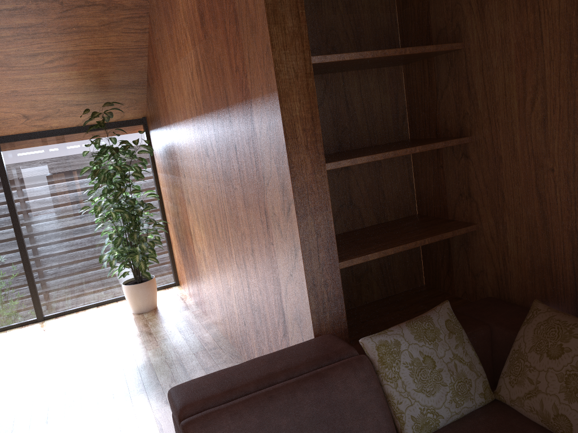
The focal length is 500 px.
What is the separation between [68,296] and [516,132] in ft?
12.6

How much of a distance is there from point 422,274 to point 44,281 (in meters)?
3.24

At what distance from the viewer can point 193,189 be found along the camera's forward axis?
3.24m

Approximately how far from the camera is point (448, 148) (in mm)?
2231

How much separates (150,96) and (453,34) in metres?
2.61

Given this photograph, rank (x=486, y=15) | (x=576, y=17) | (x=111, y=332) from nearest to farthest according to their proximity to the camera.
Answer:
1. (x=576, y=17)
2. (x=486, y=15)
3. (x=111, y=332)

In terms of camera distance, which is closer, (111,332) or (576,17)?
(576,17)

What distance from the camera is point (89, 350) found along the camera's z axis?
11.3 feet

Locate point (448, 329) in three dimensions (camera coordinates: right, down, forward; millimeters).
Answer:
(516, 376, 1706)

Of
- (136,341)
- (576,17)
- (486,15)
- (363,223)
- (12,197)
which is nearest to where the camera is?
(576,17)

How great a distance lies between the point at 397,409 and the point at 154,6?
2.79 metres

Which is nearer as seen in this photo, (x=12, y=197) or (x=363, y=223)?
(x=363, y=223)

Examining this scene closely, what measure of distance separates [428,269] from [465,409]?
1.02 meters

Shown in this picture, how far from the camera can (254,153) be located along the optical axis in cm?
206

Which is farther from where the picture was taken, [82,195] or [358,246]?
[82,195]

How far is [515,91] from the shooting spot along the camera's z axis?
184 cm

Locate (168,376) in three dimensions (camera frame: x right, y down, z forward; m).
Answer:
(-0.75, 0.91, 2.90)

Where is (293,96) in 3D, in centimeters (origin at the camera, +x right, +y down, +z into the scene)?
(-1, -43, 174)

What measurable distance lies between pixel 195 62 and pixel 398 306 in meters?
1.59

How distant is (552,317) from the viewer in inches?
62.6

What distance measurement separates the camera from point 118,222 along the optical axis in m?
4.42

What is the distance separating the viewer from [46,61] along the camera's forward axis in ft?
11.2

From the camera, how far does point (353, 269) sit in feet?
7.93
